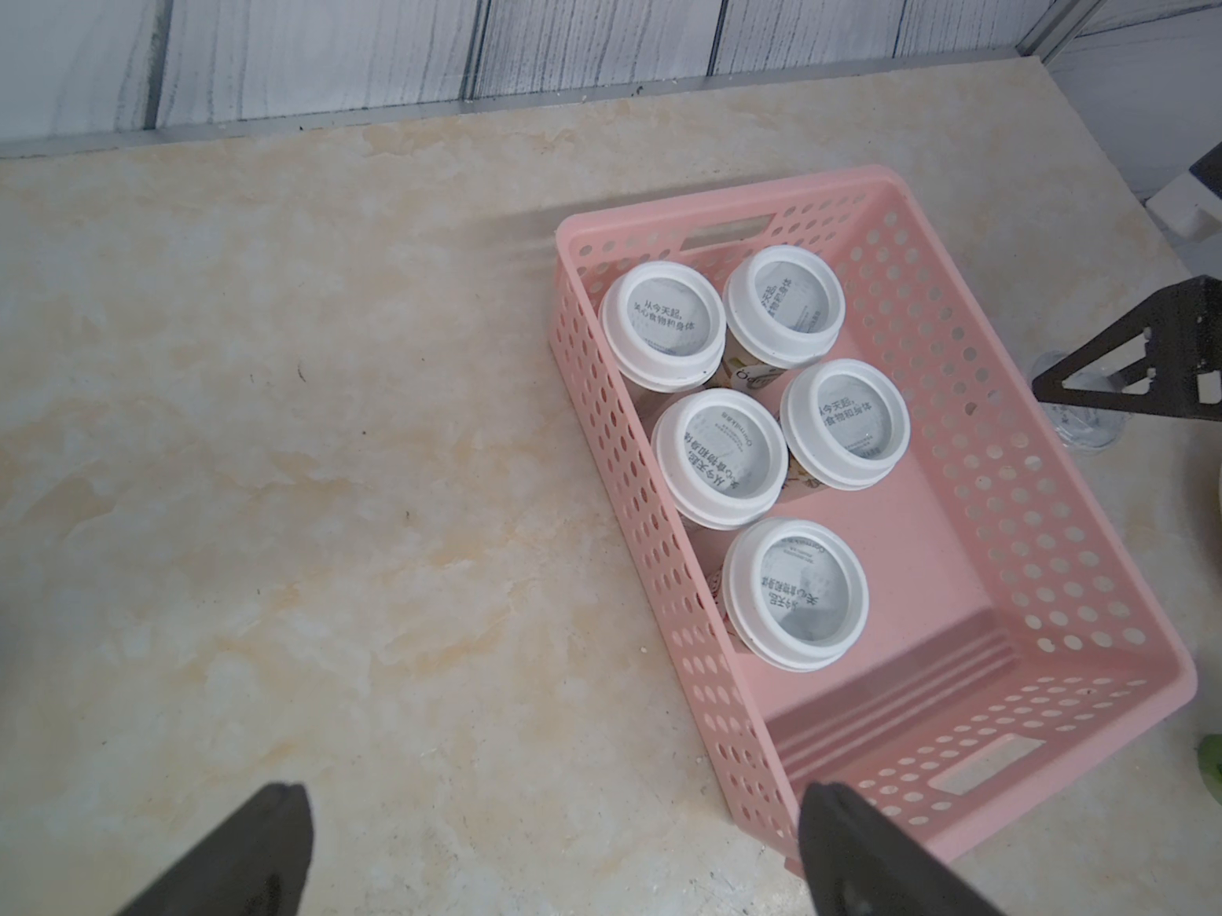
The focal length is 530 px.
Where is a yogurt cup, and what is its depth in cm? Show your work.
Pixel: (717, 437)
Endpoints: (698, 392), (748, 522)
Apparent size = sqrt((748 - 698)**2 + (522 - 392)**2) = 139 px
Actual size ~ 6.7 cm
Distance from the camera = focal length * actual size / apparent size = 530 * 6.7 / 139 = 25.5 cm
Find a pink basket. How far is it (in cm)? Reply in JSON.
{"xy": [1016, 662], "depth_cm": 34.5}
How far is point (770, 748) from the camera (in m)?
0.23
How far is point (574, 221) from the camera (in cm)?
28.8
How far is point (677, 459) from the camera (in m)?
0.26
